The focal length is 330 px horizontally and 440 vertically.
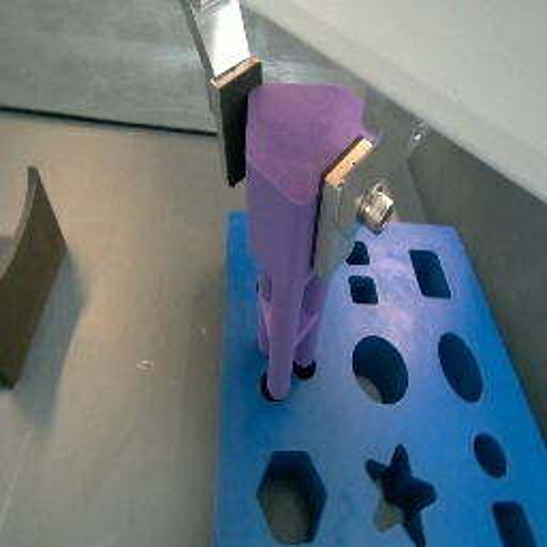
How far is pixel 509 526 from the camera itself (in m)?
0.222

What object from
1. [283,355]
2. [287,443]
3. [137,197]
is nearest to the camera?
[283,355]

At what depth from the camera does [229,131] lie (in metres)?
0.150

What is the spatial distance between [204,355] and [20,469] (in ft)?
0.478

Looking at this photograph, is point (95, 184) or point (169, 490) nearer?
point (169, 490)

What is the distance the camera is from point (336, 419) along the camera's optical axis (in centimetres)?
23.0

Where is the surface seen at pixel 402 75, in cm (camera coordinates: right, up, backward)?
(2.9, 3.2, -7.2)

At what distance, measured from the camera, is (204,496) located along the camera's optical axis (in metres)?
0.244

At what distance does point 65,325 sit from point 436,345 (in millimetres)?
322

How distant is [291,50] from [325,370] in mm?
351

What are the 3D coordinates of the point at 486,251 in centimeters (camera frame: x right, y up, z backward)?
(22.0, 1.7, -33.3)

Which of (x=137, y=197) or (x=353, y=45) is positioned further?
(x=137, y=197)

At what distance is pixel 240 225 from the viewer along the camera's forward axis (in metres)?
0.310

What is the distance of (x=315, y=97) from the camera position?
14.7 centimetres

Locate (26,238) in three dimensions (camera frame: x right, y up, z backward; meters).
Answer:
(-0.202, 0.022, -0.277)

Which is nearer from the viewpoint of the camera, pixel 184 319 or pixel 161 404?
pixel 161 404

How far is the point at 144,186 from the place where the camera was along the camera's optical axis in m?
0.396

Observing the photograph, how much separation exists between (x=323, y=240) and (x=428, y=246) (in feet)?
0.760

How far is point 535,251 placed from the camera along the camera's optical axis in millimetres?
285

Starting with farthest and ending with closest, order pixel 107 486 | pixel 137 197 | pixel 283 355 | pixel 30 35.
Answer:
pixel 30 35 → pixel 137 197 → pixel 107 486 → pixel 283 355

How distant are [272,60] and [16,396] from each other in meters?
0.404

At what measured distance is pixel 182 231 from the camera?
368 millimetres

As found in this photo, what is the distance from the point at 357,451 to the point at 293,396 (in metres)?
0.050
